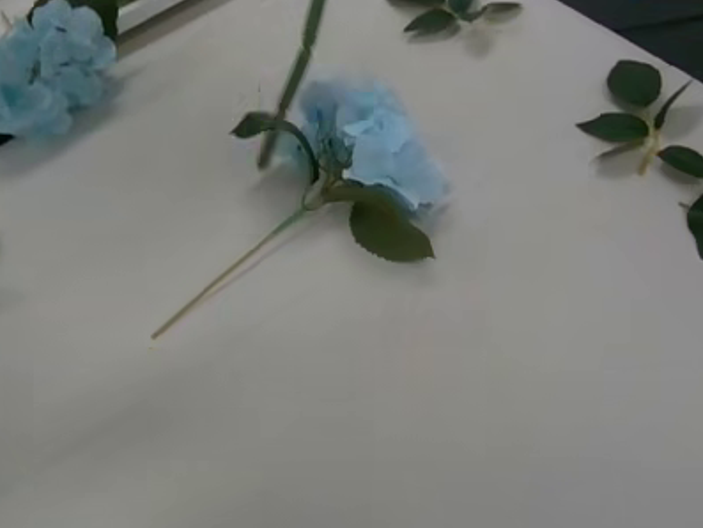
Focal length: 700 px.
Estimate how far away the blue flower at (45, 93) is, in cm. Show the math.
Physical size ~ 12.0 cm
Edge pixels: (16, 23), (63, 134)
Size in pixels = sqrt((63 - 16)**2 + (134 - 23)**2) = 121 px
Depth = focal length * physical size / size in pixels = 700 * 12.0 / 121 = 69.4 cm
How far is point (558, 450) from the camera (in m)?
0.45
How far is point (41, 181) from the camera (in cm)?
71.6
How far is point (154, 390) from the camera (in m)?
0.54
